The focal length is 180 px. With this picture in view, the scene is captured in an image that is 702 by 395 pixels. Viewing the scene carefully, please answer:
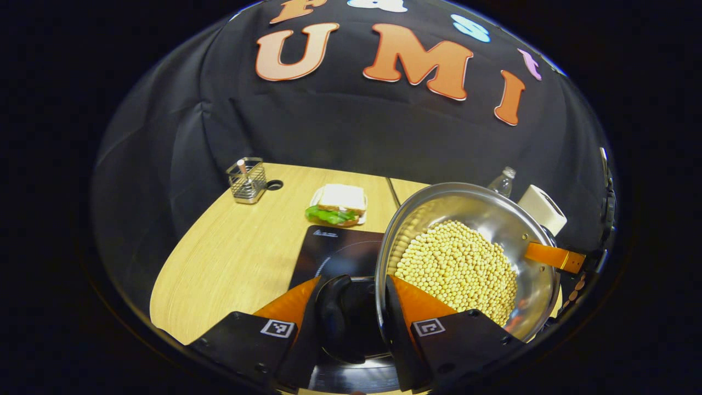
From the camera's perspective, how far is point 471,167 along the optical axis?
0.589 m

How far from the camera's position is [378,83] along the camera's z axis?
0.435 metres

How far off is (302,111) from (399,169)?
431 millimetres

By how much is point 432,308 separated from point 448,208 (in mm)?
167

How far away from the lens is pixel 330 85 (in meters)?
0.453

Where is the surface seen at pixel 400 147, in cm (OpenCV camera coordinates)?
(18.0, -20.6, 58.2)

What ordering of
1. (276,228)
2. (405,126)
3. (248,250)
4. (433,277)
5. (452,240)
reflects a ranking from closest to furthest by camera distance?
(433,277)
(452,240)
(248,250)
(276,228)
(405,126)

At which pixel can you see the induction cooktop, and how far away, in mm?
(343, 249), 280 mm

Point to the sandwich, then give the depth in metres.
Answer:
(336, 204), 0.389 metres

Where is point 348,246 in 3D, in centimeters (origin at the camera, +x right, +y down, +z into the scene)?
(-0.3, 9.3, 28.8)

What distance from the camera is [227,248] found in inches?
10.94

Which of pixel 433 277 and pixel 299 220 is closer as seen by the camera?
pixel 433 277

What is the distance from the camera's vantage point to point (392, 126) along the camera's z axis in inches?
20.98

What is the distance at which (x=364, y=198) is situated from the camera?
437 millimetres

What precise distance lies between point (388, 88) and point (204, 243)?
0.690 m

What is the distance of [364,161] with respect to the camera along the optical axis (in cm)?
63.5

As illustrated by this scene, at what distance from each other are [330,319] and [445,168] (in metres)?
0.689

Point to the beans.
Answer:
[458, 272]

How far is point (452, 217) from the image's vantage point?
8.79 inches

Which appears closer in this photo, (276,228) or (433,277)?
(433,277)
